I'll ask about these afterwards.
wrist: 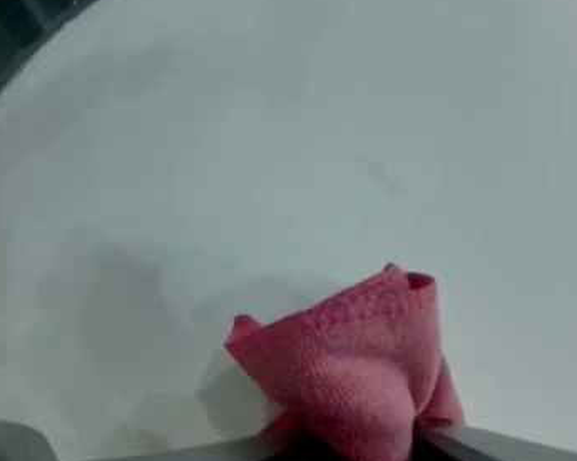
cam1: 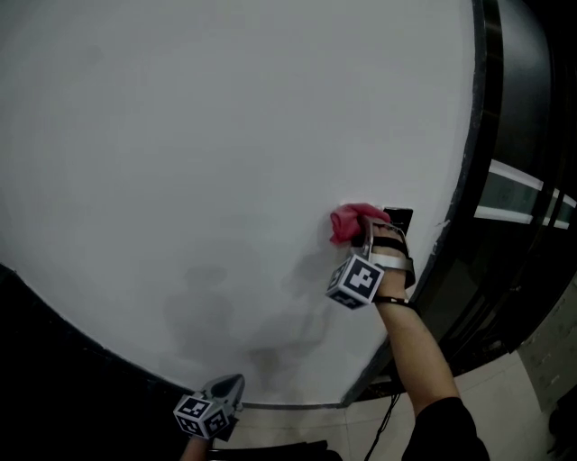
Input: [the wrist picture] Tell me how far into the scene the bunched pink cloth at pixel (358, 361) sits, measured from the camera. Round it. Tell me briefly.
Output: 6 cm from the camera.
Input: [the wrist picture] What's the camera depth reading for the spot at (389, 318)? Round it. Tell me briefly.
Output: Roughly 6 cm from the viewpoint.
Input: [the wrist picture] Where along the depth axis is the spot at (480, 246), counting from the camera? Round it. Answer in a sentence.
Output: I'd say 10 cm.
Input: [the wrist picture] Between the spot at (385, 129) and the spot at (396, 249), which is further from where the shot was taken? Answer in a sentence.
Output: The spot at (385, 129) is the farther one.
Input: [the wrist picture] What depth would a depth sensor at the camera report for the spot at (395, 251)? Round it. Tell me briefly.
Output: 11 cm or so.
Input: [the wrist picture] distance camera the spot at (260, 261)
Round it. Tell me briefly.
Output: About 12 cm from the camera.
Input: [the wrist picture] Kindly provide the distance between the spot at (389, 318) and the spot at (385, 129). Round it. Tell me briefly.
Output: 12 cm or so.
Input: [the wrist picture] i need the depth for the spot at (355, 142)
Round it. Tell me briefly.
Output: About 14 cm from the camera.
